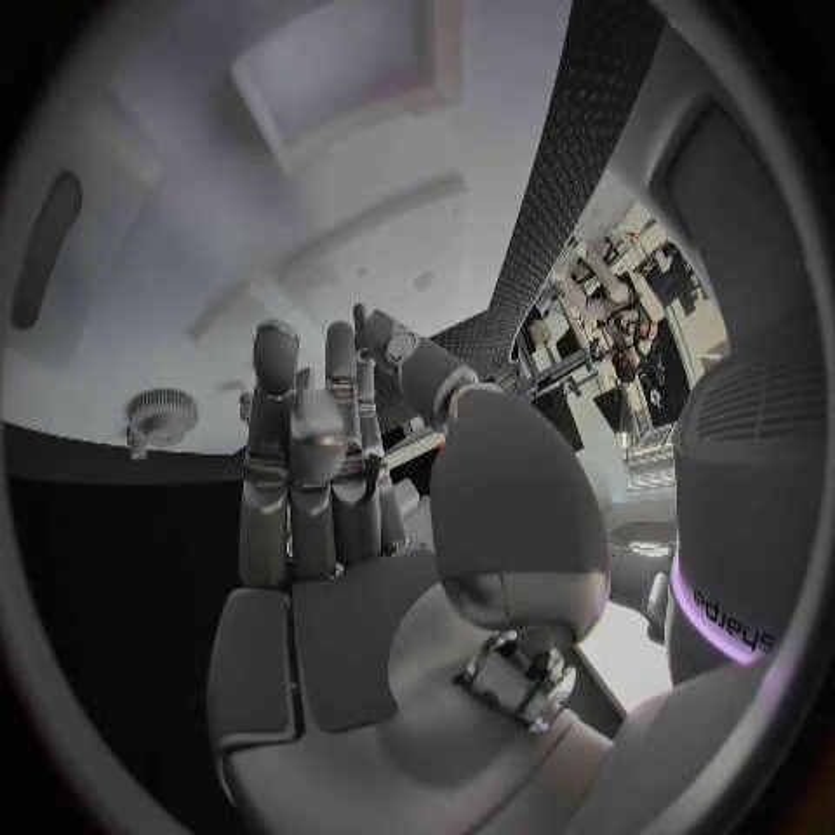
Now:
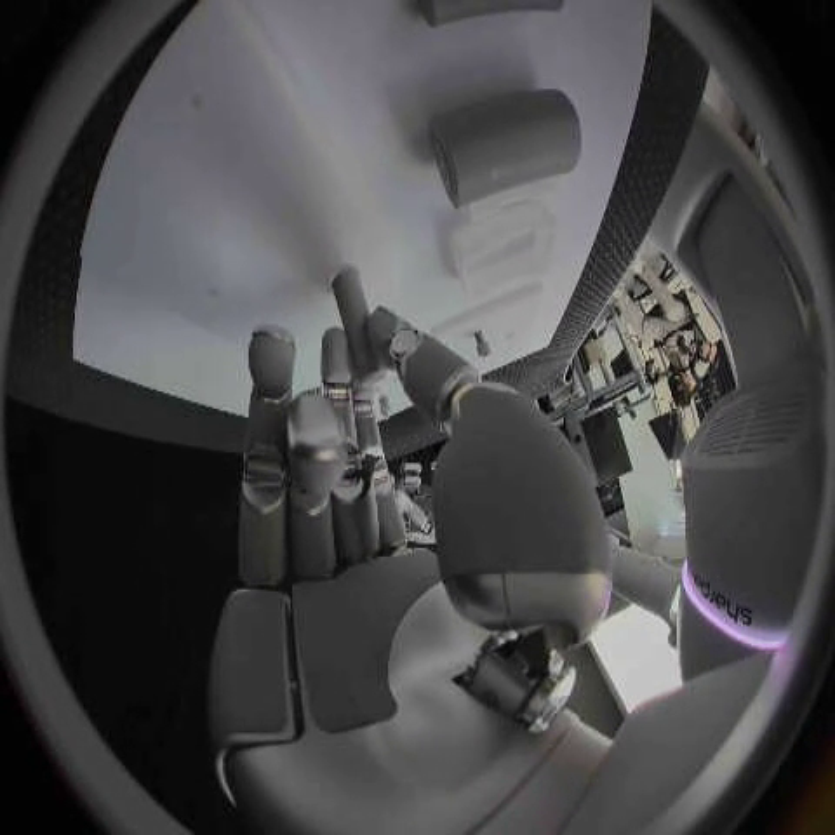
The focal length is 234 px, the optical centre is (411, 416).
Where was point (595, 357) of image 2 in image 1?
[540, 338]
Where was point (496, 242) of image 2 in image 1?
[380, 184]
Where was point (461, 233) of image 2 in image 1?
[322, 175]
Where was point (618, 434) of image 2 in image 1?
[567, 412]
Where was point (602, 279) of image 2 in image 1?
[543, 244]
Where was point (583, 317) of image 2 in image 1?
[523, 292]
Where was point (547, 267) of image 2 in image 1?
[466, 221]
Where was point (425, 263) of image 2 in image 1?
[280, 226]
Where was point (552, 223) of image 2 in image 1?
[464, 155]
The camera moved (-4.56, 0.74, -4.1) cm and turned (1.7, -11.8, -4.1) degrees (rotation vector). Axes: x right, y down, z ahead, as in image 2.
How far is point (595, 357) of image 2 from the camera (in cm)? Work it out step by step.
Same point in image 1: (540, 338)
Lens distortion: too large to triangulate
Estimated depth: about 111.1 cm
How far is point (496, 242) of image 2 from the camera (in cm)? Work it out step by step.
Same point in image 1: (380, 184)
Lens distortion: too large to triangulate
Estimated depth: about 13.2 cm
